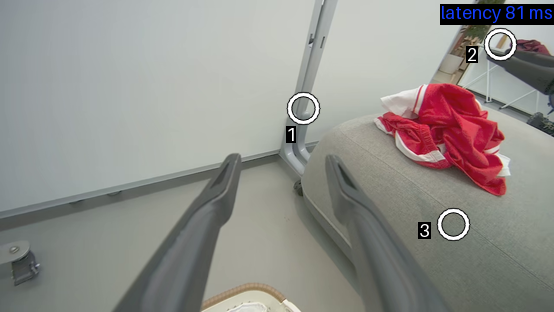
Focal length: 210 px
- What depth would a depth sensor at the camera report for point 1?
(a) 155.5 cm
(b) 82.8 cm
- (b) 82.8 cm
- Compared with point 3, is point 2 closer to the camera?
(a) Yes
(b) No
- (b) No
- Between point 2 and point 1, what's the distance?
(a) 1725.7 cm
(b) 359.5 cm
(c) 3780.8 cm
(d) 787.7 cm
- (b) 359.5 cm
